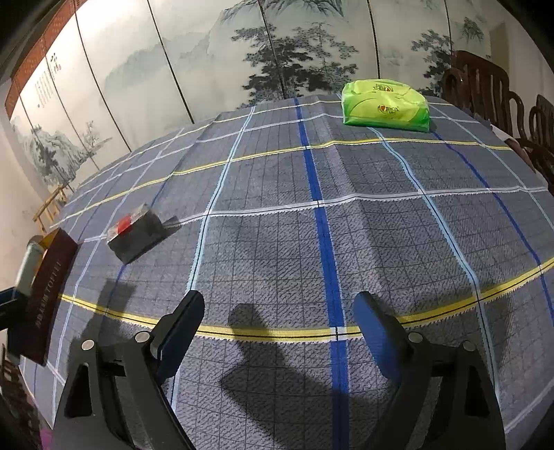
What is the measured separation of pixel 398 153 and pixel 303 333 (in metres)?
0.217

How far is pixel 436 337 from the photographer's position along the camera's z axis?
3.46 inches

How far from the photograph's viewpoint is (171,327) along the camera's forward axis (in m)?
0.076

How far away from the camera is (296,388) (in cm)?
9.2

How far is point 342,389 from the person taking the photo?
0.284 ft

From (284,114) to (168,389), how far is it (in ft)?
1.433

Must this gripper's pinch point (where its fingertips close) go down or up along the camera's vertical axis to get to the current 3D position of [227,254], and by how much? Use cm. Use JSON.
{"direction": "up", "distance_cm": 2.0}

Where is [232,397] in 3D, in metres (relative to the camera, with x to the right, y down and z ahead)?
(-0.026, 0.093, 0.094)

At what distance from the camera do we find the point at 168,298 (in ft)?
0.487

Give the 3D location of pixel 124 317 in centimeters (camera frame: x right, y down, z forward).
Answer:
(-13.5, 7.4, 14.2)

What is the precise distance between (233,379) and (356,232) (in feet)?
0.426

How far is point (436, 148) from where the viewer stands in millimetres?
205

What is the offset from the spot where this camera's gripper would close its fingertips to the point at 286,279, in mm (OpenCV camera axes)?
(4, -7, 10)

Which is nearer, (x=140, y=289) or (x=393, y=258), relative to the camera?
(x=393, y=258)

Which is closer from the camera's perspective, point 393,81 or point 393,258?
point 393,258

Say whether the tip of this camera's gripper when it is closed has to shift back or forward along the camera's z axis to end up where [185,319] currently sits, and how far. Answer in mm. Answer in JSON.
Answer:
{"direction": "back", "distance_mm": 42}

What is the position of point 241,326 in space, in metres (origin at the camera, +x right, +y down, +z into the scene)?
(-0.023, 0.058, 0.124)

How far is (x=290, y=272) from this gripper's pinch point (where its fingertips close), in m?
0.018

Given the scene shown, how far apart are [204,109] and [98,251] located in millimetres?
946

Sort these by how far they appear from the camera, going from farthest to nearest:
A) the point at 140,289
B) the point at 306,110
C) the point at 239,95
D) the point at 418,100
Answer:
the point at 239,95 → the point at 306,110 → the point at 418,100 → the point at 140,289

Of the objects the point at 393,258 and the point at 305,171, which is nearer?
the point at 393,258

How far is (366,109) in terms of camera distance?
242mm

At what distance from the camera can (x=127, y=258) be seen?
0.186 m

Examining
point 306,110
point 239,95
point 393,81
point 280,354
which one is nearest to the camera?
point 280,354

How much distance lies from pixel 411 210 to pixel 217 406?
0.652 ft

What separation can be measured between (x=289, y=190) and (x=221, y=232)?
0.074 metres

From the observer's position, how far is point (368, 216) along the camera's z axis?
15.8 cm
